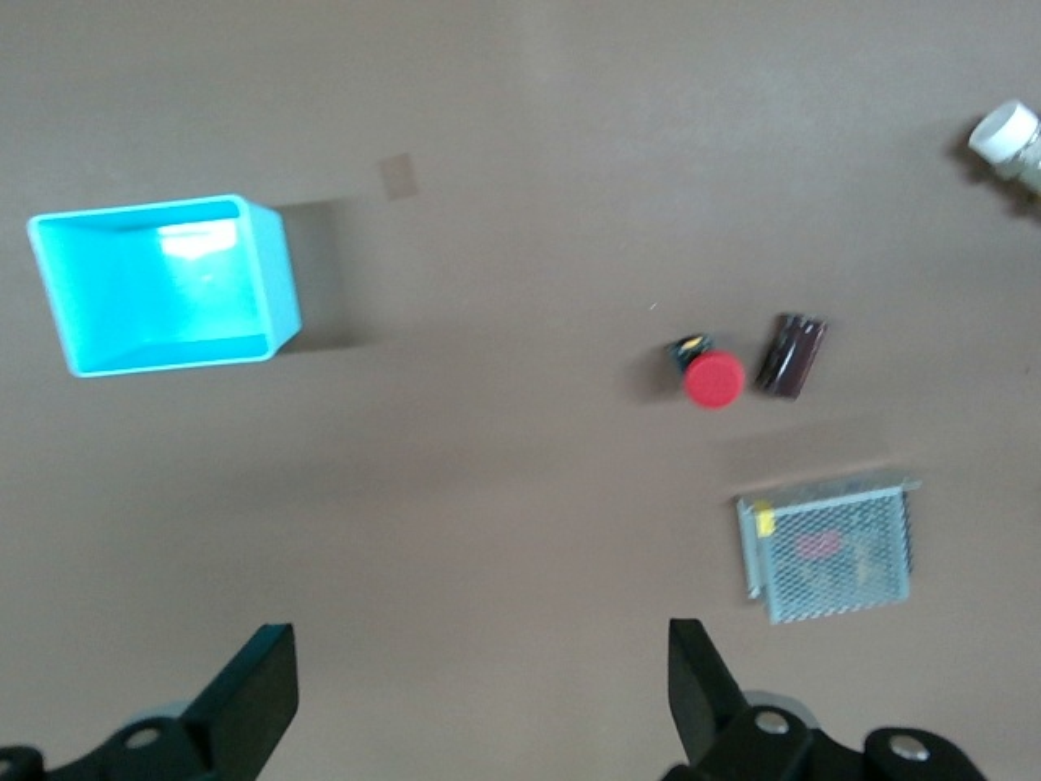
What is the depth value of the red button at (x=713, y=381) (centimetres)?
41.6 centimetres
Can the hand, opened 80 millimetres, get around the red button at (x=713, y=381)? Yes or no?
Yes
